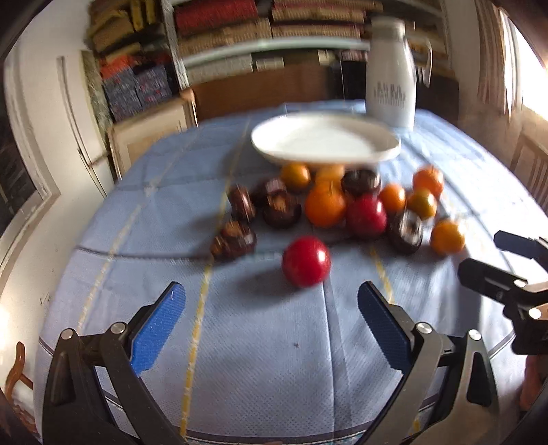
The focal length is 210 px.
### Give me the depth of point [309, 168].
25.7 cm.

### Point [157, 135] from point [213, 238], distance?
It's about 117.9 cm.

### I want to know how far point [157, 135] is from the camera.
Somewhere near 105.7 cm.

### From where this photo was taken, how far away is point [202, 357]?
Looks like 13.0 cm.

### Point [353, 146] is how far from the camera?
34.1 cm from the camera.

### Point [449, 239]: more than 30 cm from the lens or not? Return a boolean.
False

